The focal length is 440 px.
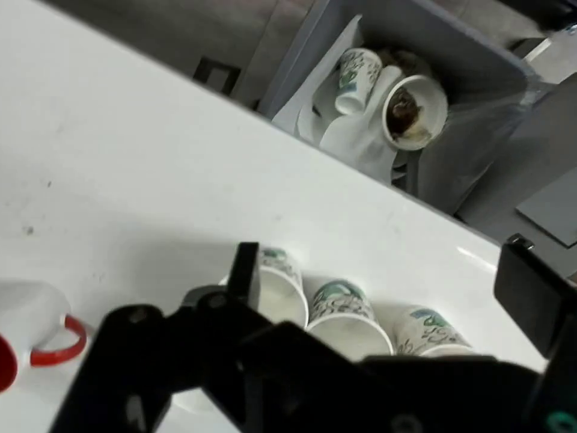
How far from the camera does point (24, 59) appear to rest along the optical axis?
1.501ft

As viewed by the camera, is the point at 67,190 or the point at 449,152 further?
the point at 449,152

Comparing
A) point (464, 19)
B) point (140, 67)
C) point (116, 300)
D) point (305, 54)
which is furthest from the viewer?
point (464, 19)

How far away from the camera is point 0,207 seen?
506mm

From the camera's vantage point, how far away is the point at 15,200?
503 mm

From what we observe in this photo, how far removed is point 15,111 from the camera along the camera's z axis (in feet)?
1.56

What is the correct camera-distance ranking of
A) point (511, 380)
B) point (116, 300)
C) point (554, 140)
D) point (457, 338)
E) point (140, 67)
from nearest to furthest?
point (511, 380) → point (457, 338) → point (140, 67) → point (116, 300) → point (554, 140)

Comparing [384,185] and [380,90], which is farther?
[380,90]

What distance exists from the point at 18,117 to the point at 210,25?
926 millimetres

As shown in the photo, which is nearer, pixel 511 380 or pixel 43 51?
pixel 511 380

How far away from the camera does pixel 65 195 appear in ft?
1.63

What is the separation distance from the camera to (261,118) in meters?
0.46

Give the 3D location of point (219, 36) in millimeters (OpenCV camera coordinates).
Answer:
(-202, -524, 1291)

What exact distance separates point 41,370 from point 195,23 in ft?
3.42

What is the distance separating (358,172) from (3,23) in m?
0.39

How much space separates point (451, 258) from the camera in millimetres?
483

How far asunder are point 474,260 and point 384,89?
539 mm

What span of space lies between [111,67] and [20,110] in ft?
0.37

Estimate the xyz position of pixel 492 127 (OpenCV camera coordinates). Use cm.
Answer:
(35.5, -15.5, 76.4)

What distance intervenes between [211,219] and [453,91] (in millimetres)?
676

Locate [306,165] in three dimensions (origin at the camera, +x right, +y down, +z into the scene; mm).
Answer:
(20, -54, 467)

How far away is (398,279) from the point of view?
1.618 feet

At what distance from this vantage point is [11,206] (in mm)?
505
